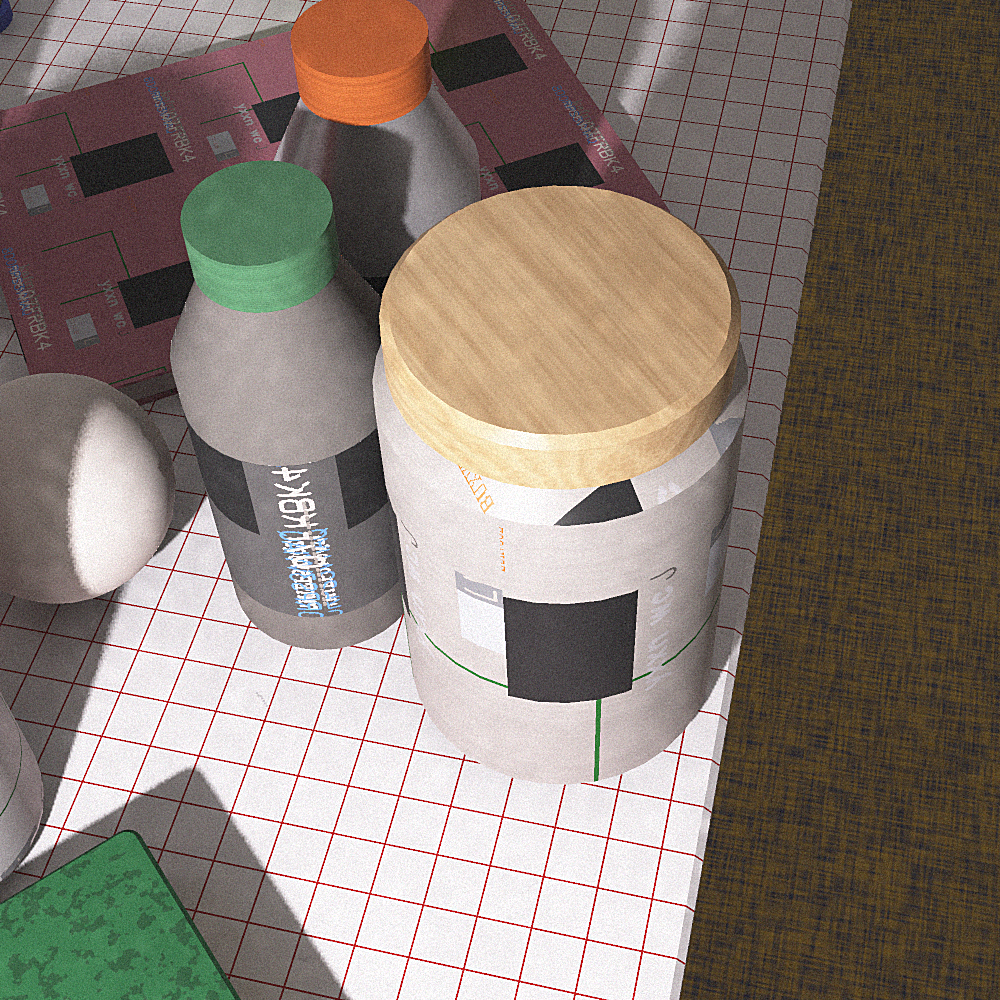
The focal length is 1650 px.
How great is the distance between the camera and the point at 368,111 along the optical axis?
1.171 feet

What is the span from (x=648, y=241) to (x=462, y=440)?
56 millimetres

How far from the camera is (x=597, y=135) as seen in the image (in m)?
0.506

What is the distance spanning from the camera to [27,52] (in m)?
0.555

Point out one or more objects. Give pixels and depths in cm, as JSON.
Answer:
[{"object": "jar", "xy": [561, 474], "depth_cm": 29.0}]

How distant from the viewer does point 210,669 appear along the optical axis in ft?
1.335

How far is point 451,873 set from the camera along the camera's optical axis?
0.373 m

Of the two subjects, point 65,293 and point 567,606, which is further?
point 65,293

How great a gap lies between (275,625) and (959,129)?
1.315m

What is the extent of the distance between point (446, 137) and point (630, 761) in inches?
5.83

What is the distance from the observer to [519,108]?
1.688 feet

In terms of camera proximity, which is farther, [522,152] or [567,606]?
[522,152]

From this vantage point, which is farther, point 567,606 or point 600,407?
point 567,606

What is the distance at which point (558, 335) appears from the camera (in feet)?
0.980

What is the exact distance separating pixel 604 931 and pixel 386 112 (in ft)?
0.609

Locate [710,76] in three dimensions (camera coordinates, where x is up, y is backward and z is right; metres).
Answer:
(0.138, -0.537, 0.069)

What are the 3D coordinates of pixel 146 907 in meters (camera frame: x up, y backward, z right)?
(-0.085, -0.343, -0.074)

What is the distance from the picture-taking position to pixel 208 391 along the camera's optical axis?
34.1 cm
